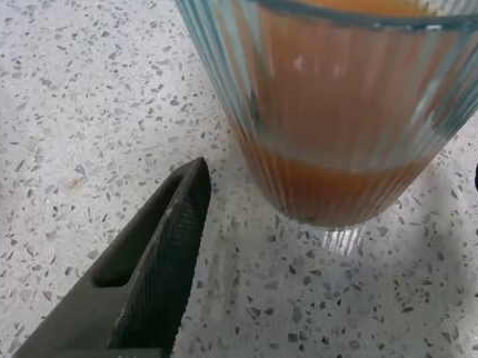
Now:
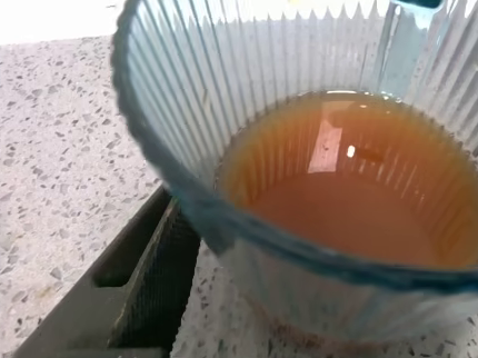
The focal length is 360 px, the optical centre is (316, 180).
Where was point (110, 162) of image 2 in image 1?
[114, 72]
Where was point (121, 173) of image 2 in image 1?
[126, 81]
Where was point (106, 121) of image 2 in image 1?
[104, 34]
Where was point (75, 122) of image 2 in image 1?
[74, 36]
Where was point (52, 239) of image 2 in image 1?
[71, 141]
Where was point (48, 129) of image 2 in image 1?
[49, 43]
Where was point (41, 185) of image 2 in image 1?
[52, 94]
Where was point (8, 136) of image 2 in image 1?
[11, 51]
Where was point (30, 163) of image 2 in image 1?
[38, 76]
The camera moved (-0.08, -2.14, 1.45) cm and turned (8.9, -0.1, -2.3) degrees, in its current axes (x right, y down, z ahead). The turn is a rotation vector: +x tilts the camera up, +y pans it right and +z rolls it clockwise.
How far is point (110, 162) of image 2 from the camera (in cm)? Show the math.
Match in image 1: (114, 72)
Lens distortion: small
With the camera's turn undone = (114, 72) rotated by (-8.9, 0.1, 2.3) degrees = (125, 123)
Parallax in y = 123 - 162 = -39 px
Pixels from centre = 123 - 180 = -57 px
Depth = (focal length * move down - pixels from centre * move ahead) / parallax = (360 * (-2.14) - (-57) * 1.45) / (-39) = (-770.4 - (-82.65)) / (-39) = -687.75 / (-39) = 17.6 cm
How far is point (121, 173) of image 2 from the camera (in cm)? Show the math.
Match in image 1: (126, 81)
Lens distortion: small
With the camera's turn undone = (126, 81) rotated by (-8.9, 0.1, 2.3) degrees = (136, 132)
Parallax in y = 132 - 173 = -41 px
Pixels from centre = 132 - 180 = -48 px
Depth = (focal length * move down - pixels from centre * move ahead) / parallax = (360 * (-2.14) - (-48) * 1.45) / (-41) = (-770.4 - (-69.6)) / (-41) = -700.8 / (-41) = 17.1 cm
